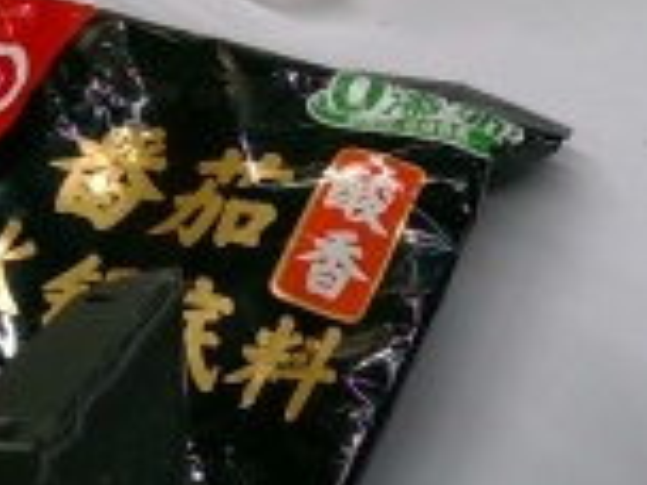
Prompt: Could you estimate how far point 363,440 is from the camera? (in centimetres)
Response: 14.3 centimetres.

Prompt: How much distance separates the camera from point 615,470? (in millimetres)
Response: 159 millimetres.

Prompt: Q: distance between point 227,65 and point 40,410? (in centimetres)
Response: 13.2 centimetres.

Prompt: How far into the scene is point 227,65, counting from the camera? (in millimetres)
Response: 194 millimetres.

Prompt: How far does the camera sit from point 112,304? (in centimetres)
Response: 9.3 centimetres.

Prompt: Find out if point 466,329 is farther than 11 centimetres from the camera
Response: Yep.

